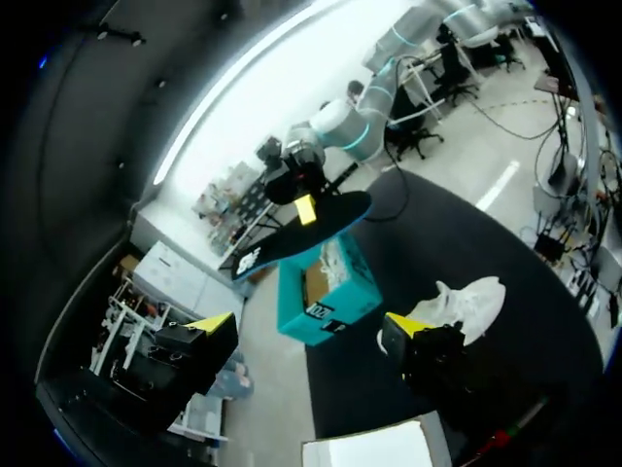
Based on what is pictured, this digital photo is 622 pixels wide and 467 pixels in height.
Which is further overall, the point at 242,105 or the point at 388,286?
the point at 242,105

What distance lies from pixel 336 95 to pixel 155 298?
157.19 inches

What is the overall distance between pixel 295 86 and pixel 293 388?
371.0 centimetres

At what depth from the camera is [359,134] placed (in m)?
0.43

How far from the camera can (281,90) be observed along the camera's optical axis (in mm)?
2440

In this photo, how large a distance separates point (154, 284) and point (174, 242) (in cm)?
89.9

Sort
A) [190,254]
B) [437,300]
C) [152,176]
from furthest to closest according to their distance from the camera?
[190,254] > [152,176] > [437,300]

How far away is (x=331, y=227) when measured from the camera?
0.849ft

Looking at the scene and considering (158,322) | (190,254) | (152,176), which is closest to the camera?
(158,322)

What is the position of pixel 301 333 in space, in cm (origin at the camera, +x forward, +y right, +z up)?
(56.7, -3.1, -27.9)

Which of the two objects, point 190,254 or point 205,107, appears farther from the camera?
point 190,254

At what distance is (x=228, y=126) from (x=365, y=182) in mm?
2247

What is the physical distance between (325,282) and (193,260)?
3.00 meters

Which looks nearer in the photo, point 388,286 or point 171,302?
point 388,286

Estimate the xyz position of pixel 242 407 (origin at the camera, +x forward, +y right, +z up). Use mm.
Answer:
(1664, -800, -1922)

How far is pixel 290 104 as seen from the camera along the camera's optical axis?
8.419 ft

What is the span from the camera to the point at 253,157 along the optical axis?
115.27 inches

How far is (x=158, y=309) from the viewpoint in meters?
2.12

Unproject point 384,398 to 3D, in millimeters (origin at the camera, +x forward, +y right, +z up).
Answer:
(347, 166, -367)

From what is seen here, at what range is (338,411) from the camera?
0.40 m

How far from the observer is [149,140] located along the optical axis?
2162mm

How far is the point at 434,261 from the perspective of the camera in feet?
1.58

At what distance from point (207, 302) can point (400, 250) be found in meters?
2.99
